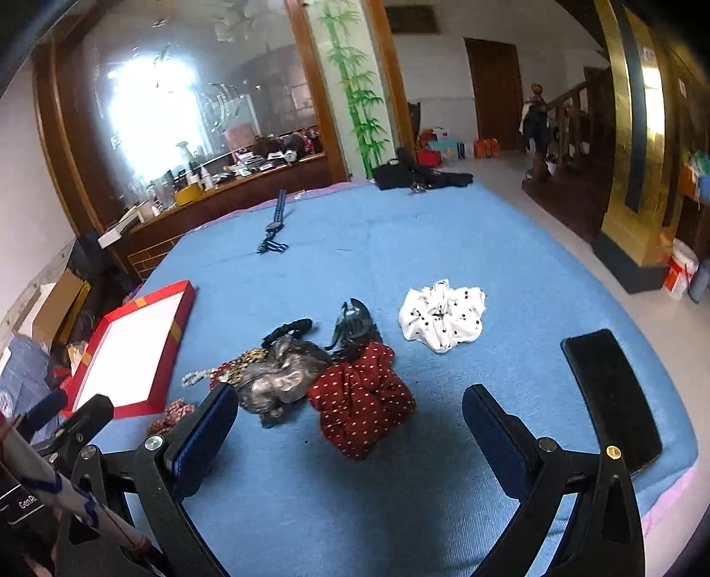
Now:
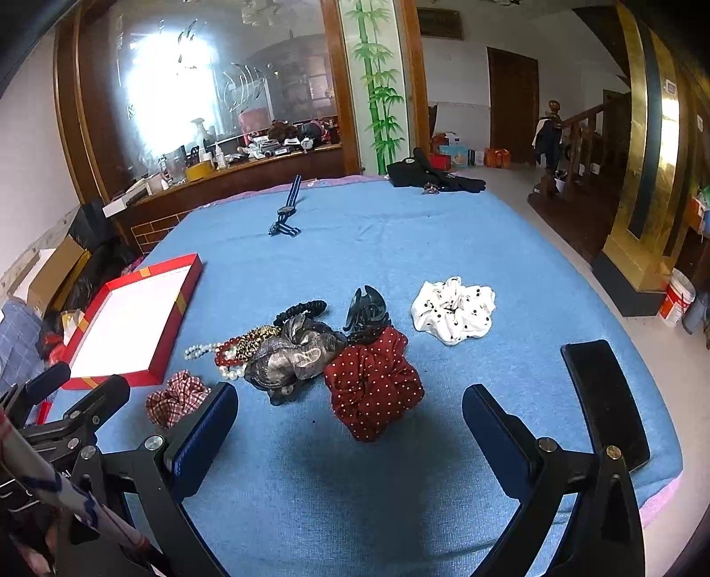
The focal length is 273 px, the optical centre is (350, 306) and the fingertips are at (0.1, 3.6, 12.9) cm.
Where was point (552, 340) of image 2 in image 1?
[550, 336]
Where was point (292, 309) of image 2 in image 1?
[278, 330]
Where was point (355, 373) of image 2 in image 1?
[340, 393]
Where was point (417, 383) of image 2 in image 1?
[406, 397]
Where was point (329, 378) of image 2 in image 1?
[313, 400]
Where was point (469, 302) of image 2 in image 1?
[457, 307]
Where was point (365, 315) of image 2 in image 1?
[352, 329]
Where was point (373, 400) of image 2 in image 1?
[359, 419]
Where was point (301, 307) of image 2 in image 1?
[286, 327]
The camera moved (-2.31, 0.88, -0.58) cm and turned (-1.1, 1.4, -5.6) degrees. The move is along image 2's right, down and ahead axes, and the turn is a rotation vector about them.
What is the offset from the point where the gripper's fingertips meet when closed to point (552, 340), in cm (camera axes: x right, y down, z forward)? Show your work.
Same point in image 1: (550, 336)
Lens distortion: too large to triangulate
Estimated depth: about 24.6 cm
Right of the camera: about 22.9 cm
Down from the camera: about 3.9 cm
From the fingertips = (right, down, depth) - fingertips = (22.9, 3.9, 24.6) - (0.1, 3.6, 12.9) = (22.8, 0.3, 11.7) cm
Between the fingers? no
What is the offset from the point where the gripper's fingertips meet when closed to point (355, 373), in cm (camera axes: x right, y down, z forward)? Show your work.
Same point in image 1: (340, 393)
Lens distortion: small
Corrected for the turn = (340, 393) rotated by (1.1, -1.4, 5.6) degrees = (325, 386)
Parallax in x = 325 - 355 = -30 px
Pixels from centre = 325 - 350 = -25 px
Depth = (focal length * move right - pixels from centre * move ahead) / parallax = (273 * (-2.31) - (-25) * (-0.58)) / (-30) = (-630.63 - 14.5) / (-30) = -645.13 / (-30) = 21.5 cm
Right of the camera = (x - centre x) * depth / focal length = (355 - 350) * 21.5 / 273 = 0.4 cm
Down from the camera = (y - centre y) * depth / focal length = (373 - 306) * 21.5 / 273 = 5.3 cm
From the fingertips = (right, down, depth) - fingertips = (0.4, 5.3, 21.5) - (0.1, 3.6, 12.9) = (0.3, 1.7, 8.6) cm
Between the fingers? no
